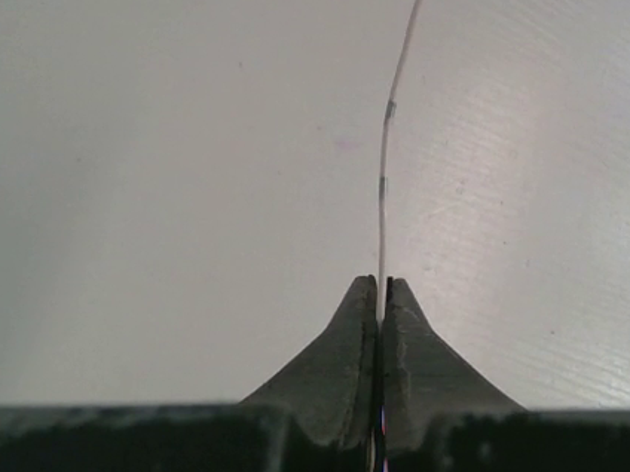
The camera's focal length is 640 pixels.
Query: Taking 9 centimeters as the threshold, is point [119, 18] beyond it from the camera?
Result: Yes
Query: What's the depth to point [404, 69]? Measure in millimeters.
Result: About 258 millimeters from the camera.
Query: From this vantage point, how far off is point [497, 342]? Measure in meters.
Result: Roughly 0.273 meters from the viewpoint.
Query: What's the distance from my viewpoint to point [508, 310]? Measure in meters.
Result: 0.275 meters or so.
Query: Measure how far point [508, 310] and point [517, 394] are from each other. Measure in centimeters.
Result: About 3.7 centimeters, straight-line.
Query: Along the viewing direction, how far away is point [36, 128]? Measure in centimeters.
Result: 21.8 centimeters, roughly.
